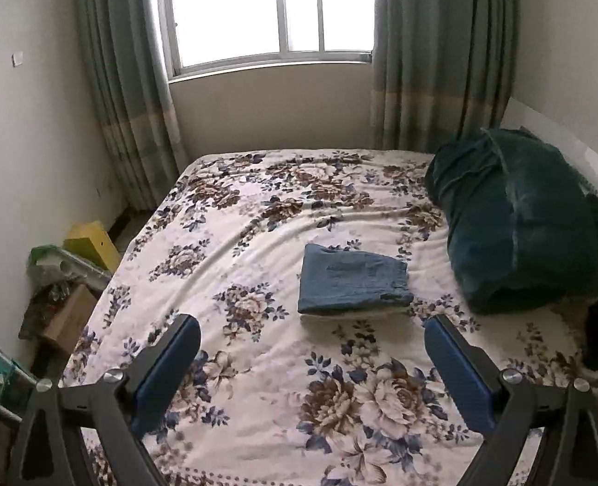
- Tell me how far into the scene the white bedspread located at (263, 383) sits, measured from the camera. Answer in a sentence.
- It's roughly 72.0cm from the lens.
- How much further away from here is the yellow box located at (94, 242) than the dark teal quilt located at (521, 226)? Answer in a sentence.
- The yellow box located at (94, 242) sits 84.0cm further back.
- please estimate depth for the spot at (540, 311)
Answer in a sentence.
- I'd say 77.3cm.
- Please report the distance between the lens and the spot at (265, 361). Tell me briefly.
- Roughly 76.9cm from the viewpoint.
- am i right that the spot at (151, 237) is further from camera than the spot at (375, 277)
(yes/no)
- Yes.
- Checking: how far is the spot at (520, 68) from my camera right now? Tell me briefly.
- 124.9cm.
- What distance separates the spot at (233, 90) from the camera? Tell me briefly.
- Around 171.8cm.
